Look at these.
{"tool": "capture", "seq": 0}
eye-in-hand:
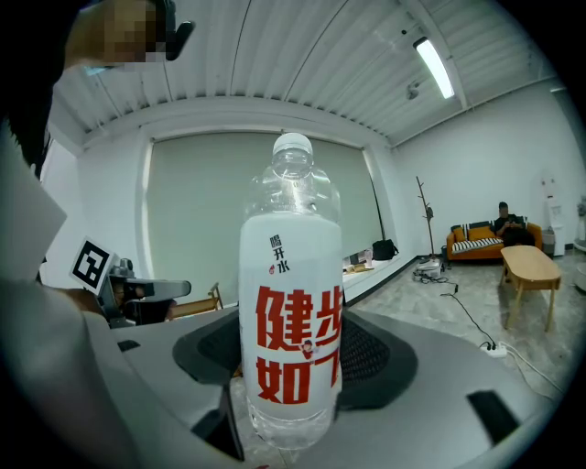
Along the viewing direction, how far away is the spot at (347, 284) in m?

around 1.66 m

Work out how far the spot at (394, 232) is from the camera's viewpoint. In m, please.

around 2.26 m

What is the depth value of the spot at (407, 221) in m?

around 2.49 m

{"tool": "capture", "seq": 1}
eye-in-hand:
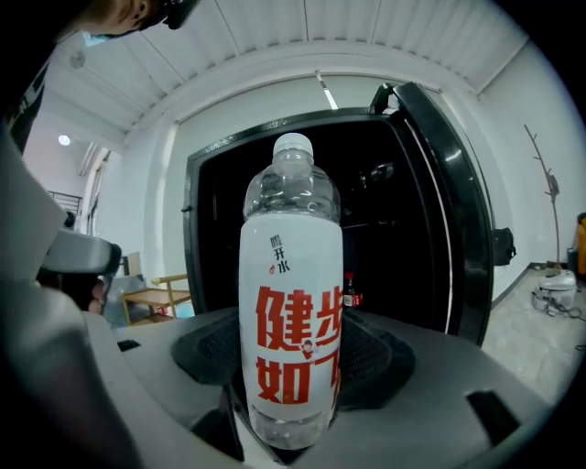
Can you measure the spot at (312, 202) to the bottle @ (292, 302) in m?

around 0.05 m

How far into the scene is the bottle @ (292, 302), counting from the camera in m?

around 0.06 m

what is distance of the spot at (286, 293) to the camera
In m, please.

around 0.06 m

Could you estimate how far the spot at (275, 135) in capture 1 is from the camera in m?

around 0.18 m

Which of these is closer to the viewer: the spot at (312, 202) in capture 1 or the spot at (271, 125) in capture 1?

the spot at (312, 202) in capture 1

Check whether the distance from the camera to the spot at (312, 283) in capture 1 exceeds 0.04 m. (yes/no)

yes

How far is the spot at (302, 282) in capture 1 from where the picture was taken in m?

around 0.06 m

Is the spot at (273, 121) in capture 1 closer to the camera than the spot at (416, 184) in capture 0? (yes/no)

yes

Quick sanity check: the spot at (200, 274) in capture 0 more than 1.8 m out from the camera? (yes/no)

no

